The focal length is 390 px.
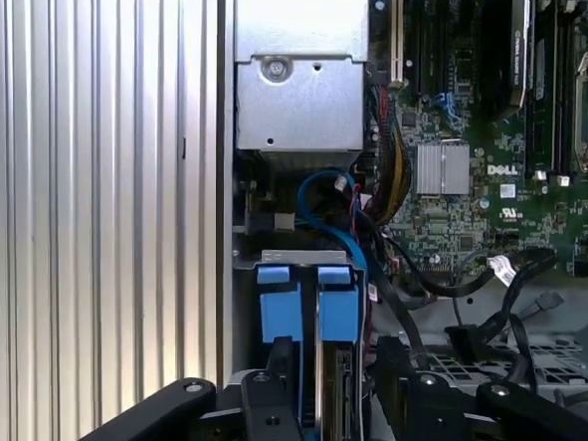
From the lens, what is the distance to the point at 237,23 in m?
0.194

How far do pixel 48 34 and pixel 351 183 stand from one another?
0.326m

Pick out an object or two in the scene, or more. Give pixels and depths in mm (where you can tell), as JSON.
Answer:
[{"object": "disk", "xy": [340, 389], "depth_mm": 208}, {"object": "power supply box", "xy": [301, 97], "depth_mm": 194}, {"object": "blue cable", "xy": [302, 198]}]

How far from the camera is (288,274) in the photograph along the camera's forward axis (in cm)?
20.2

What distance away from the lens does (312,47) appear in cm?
19.3

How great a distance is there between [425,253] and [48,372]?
36.6 centimetres

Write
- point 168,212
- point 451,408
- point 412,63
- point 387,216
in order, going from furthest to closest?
point 168,212
point 412,63
point 387,216
point 451,408

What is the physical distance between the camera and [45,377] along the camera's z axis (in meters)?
0.371

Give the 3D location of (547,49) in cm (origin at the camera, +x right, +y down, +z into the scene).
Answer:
(20.4, -13.8, 31.1)

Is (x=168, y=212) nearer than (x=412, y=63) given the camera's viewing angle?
No

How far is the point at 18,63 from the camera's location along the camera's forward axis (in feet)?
1.219

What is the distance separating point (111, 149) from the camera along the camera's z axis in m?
0.369

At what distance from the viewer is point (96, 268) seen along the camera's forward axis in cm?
36.8

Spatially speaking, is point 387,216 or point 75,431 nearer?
point 387,216

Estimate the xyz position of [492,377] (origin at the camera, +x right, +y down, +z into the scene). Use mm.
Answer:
(140, 111, 268)

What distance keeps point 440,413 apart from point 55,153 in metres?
0.394

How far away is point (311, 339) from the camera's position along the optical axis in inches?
8.65

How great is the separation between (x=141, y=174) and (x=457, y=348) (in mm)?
318
